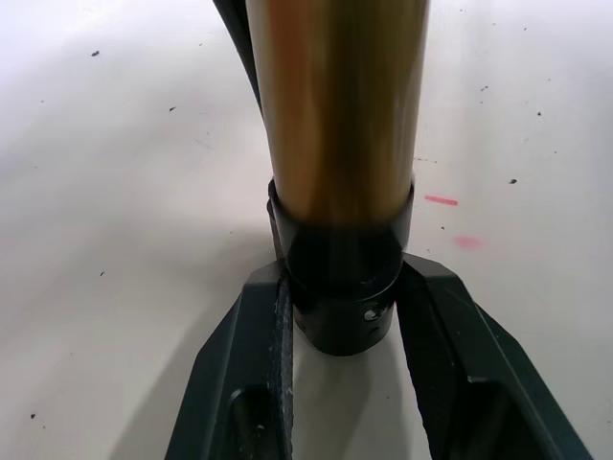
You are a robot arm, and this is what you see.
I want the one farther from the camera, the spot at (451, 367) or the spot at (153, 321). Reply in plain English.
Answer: My answer is the spot at (153, 321).
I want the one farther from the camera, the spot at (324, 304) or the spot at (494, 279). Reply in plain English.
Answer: My answer is the spot at (494, 279).
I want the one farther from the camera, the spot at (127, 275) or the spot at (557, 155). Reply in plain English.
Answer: My answer is the spot at (557, 155).
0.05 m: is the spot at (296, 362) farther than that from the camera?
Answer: yes
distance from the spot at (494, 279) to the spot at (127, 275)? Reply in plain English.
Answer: That's roughly 0.110 m.
